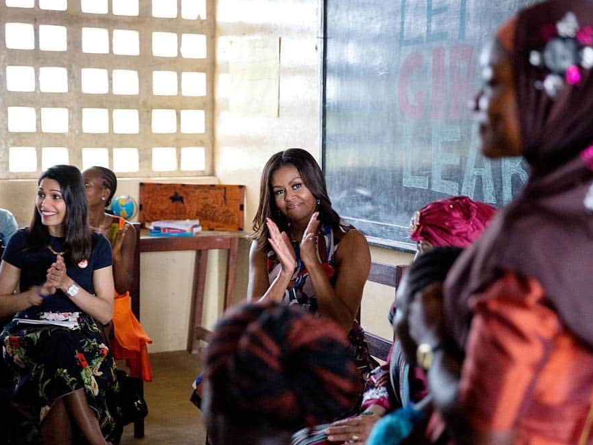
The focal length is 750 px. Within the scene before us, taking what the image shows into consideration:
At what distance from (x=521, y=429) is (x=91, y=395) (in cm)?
240

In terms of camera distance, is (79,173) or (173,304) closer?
(79,173)

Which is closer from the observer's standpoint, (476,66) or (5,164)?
(476,66)

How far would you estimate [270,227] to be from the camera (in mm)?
2689

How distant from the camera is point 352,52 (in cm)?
381

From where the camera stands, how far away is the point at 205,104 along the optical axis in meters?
5.44

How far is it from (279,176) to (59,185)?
3.30 feet

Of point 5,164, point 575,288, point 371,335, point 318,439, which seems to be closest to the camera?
point 575,288

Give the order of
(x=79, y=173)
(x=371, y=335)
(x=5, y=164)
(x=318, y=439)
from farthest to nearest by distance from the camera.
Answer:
(x=5, y=164) > (x=79, y=173) > (x=371, y=335) > (x=318, y=439)

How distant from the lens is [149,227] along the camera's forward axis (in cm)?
495

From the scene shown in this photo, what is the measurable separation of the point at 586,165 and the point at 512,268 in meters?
0.16

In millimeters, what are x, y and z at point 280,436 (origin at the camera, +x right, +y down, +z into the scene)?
(-22, 283, 990)

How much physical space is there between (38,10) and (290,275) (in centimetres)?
318

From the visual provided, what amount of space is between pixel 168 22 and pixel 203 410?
4.53 metres

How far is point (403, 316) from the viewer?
1185mm

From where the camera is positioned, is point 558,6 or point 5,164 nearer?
point 558,6

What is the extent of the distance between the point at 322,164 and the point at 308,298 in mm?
1518

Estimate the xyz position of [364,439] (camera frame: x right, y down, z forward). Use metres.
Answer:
(0.18, 0.59, 2.03)

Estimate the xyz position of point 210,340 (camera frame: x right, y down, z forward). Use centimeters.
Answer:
(-12, 16, 102)

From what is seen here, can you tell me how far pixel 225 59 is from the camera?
526 cm

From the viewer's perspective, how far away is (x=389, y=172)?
11.6 feet

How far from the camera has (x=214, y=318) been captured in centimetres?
549

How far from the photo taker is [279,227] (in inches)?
115
